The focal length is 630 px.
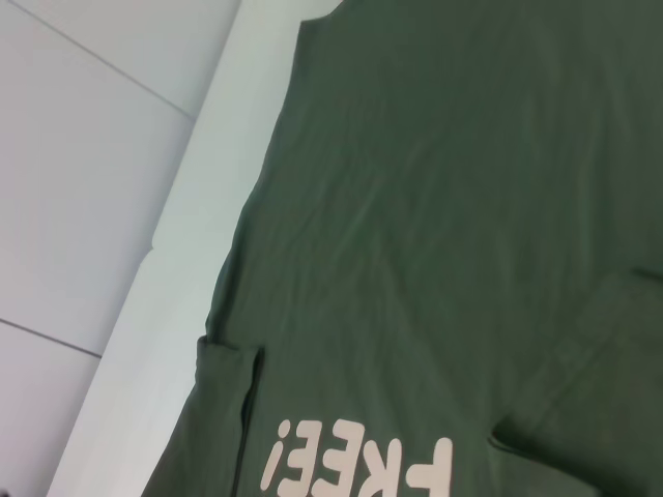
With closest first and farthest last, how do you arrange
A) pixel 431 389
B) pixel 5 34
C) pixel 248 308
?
1. pixel 431 389
2. pixel 248 308
3. pixel 5 34

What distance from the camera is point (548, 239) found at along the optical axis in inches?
14.06

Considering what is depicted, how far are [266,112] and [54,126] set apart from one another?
29.8cm

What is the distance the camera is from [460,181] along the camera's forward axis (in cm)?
43.6

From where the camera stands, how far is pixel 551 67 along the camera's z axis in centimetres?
41.7

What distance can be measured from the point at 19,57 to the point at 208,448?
23.24 inches

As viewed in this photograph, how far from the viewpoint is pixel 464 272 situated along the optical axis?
394 mm

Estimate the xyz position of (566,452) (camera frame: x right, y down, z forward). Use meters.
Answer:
(0.106, 0.094, 0.294)

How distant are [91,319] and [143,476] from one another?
1.027 feet

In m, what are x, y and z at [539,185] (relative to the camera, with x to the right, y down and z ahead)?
(0.121, -0.040, 0.380)

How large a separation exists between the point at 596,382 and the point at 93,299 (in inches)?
27.89

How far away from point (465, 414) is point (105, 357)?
1.960 ft

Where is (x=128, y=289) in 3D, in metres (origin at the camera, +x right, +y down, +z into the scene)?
(-0.290, 0.053, 0.876)

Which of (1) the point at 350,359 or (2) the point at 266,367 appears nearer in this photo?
(1) the point at 350,359

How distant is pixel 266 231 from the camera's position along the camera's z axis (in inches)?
24.44

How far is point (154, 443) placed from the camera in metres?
0.61

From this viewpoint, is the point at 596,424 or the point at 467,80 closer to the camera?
the point at 596,424

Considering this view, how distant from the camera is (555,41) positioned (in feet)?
1.39

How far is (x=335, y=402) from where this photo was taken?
0.43 meters

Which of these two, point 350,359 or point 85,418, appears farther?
point 85,418

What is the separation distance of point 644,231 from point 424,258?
148 millimetres

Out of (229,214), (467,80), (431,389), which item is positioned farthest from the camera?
(229,214)

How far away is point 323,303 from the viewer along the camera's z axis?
19.42 inches
